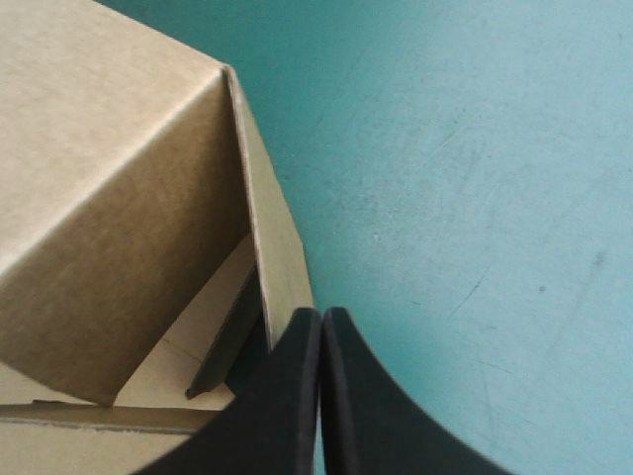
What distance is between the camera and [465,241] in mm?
304

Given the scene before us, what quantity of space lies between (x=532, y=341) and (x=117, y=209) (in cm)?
24.5

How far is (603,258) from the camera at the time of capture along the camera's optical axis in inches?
11.42

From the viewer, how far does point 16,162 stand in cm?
13.4

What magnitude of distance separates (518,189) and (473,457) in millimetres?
267

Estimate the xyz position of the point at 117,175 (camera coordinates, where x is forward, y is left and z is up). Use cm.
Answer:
(14.0, 5.6, 1.1)

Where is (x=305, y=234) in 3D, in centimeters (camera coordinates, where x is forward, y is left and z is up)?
(31.9, 0.7, -1.3)

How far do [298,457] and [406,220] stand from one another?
25.8 centimetres

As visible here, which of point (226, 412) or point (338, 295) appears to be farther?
point (338, 295)

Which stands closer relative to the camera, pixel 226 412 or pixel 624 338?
pixel 226 412

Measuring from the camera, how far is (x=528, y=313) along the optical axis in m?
0.291

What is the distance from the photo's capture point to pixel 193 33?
1.174 feet

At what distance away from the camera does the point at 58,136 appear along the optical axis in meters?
0.140

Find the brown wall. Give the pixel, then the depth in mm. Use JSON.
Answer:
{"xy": [120, 198], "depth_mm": 147}

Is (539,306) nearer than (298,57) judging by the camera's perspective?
Yes

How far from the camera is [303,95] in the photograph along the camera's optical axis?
0.337 m

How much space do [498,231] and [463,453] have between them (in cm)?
25.6

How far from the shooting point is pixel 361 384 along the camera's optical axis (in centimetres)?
8.4
